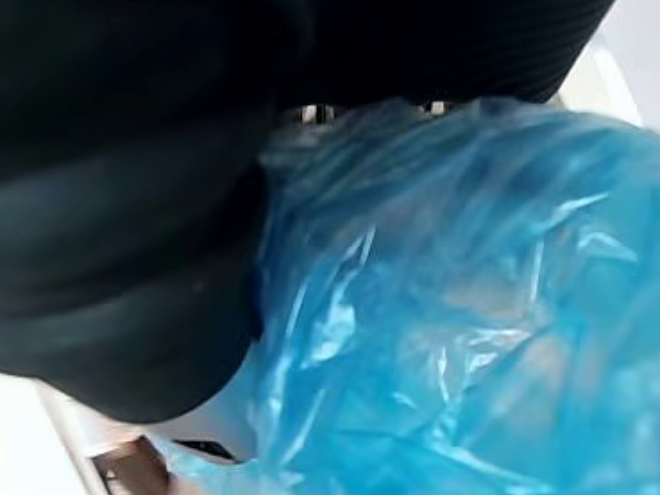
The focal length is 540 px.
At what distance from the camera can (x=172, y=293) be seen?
6.8cm

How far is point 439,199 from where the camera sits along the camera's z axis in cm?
8.8

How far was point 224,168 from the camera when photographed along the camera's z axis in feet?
0.203

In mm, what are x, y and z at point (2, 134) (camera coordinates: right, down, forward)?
(-27, -9, 47)

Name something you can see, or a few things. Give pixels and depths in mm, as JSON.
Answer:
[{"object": "bag", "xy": [548, 385], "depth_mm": 79}]

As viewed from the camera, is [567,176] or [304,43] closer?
[304,43]

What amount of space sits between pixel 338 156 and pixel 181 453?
0.223 feet

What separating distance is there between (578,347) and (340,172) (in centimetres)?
4.7

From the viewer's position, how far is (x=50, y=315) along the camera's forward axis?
0.213 ft

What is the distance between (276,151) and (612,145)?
5.7cm

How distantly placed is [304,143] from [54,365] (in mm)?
52

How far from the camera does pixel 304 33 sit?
6.5 cm

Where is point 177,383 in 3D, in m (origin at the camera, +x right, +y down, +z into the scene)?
(-0.023, 0.021, 0.080)

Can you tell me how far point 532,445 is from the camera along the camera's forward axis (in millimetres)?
78

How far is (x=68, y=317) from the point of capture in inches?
2.58

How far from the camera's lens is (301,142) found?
94 mm

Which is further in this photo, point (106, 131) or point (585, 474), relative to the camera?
point (585, 474)
